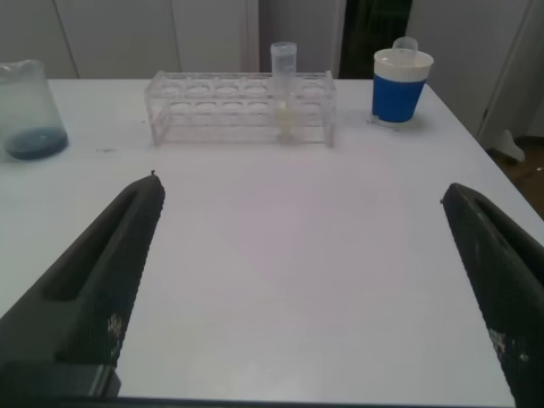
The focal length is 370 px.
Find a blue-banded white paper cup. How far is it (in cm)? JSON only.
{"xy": [402, 64], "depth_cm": 48.0}
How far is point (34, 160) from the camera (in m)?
0.464
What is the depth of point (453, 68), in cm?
149.2
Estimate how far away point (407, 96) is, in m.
0.499
